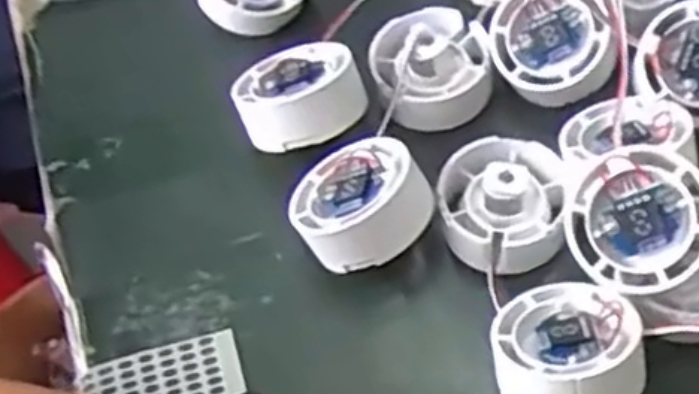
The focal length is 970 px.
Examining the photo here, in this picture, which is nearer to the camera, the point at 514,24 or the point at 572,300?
the point at 572,300

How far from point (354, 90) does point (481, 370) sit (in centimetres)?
13.3

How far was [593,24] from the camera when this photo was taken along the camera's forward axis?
1.353 feet

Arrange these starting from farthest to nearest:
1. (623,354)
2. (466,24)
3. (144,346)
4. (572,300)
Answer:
(466,24) → (144,346) → (572,300) → (623,354)

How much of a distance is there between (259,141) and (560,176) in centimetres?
13.1

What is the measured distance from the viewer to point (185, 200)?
17.42 inches

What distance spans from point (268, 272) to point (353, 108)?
0.08 meters

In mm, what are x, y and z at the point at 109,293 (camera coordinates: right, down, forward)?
(-99, 40, 417)

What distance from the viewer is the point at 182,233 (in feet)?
1.42

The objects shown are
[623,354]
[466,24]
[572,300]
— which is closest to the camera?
[623,354]

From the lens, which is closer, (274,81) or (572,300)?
(572,300)

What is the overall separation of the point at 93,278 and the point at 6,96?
468 mm

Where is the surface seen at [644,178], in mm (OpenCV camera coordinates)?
(108, -7, 345)

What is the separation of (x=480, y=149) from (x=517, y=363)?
10.6 cm

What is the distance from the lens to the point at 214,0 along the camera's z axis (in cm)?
47.3

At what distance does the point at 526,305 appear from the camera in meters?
0.36

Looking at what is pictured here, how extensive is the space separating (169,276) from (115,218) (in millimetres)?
44

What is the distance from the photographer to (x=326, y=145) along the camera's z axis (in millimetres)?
415

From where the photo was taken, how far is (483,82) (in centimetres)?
42.9

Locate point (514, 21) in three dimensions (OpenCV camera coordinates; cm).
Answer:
(7.4, -7.9, 43.0)

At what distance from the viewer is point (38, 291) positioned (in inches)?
41.14

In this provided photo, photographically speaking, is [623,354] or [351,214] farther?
[351,214]

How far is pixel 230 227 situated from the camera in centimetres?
42.5
